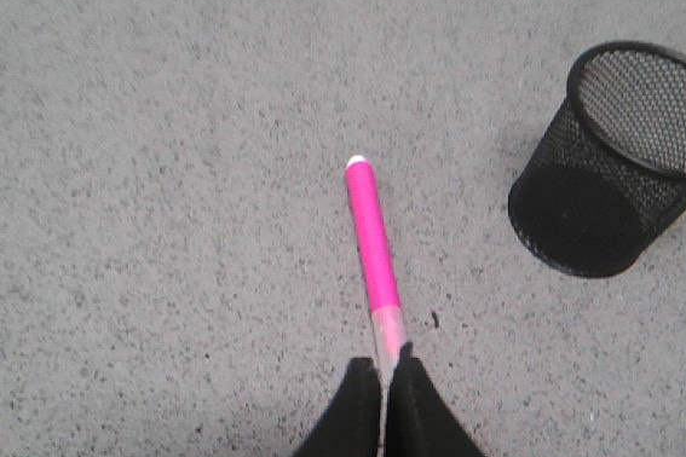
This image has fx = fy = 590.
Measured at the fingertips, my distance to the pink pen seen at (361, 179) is 22.2 cm.
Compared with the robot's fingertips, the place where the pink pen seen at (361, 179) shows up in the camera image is higher.
